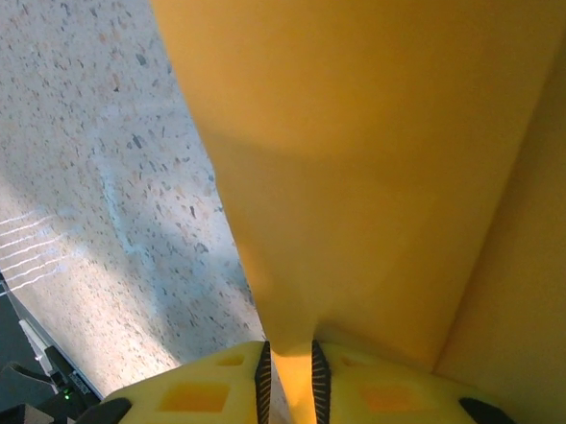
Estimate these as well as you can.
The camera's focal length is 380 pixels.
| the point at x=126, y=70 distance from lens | 0.11 m |
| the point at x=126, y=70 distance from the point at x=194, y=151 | 0.03 m |
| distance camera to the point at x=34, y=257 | 0.32 m |
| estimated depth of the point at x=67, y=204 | 0.19 m |
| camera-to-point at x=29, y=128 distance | 0.19 m |
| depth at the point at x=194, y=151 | 0.10 m |
